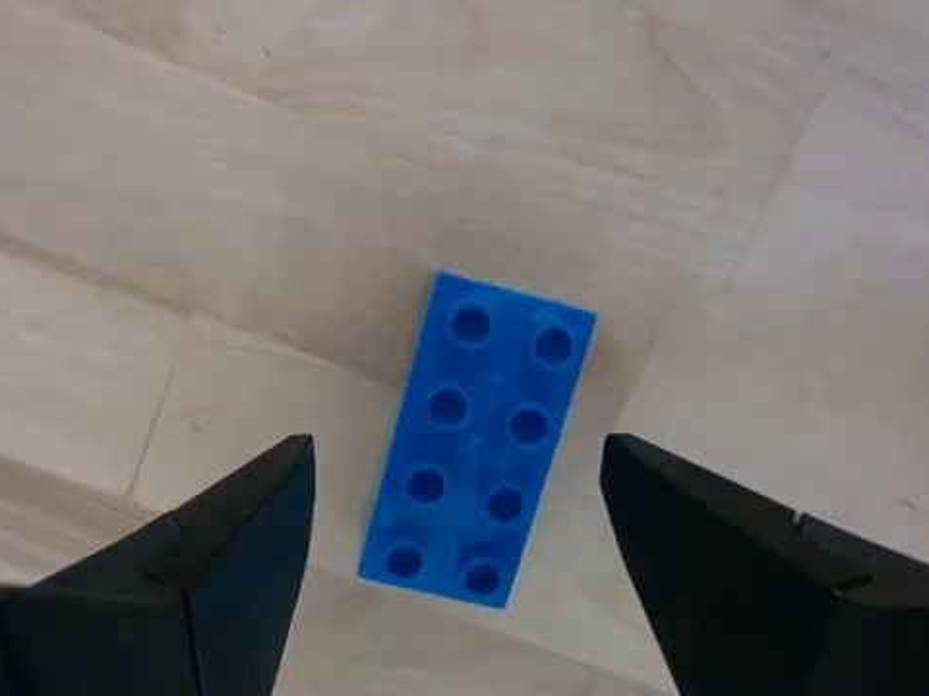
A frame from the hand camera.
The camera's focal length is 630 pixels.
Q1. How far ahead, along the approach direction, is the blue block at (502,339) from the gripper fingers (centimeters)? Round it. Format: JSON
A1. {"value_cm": 2}

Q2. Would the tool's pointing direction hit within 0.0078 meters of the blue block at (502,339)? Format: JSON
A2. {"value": false}

